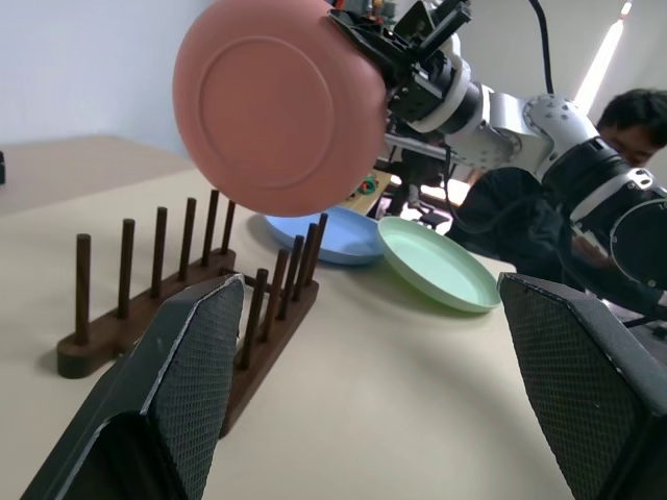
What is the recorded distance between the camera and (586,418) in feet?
0.225

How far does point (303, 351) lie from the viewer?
355 millimetres

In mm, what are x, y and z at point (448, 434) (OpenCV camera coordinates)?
(85, 137, 306)

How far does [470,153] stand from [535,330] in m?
0.321

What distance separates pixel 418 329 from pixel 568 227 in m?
0.180

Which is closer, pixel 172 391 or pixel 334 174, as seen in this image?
pixel 172 391

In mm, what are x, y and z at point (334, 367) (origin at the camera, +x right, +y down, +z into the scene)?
(0, 97, 346)

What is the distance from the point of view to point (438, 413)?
32.5cm

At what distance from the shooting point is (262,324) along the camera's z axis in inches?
13.41

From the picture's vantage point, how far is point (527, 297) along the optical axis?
8.9cm

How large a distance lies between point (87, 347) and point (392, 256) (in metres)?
0.335

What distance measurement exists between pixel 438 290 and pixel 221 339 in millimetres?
426

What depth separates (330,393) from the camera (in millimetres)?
315

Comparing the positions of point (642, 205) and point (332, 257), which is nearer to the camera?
point (642, 205)

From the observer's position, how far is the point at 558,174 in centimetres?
35.8

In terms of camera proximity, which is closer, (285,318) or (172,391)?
(172,391)

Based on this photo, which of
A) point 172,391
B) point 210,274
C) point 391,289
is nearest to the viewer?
point 172,391

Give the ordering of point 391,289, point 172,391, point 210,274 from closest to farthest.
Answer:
point 172,391
point 210,274
point 391,289

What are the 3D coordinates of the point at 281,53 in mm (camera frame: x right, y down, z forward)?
(-39, -148, 307)

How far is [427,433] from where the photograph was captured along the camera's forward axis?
11.89 inches

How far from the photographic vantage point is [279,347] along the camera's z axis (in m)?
0.334

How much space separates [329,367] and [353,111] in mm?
206

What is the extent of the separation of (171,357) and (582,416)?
0.069 metres
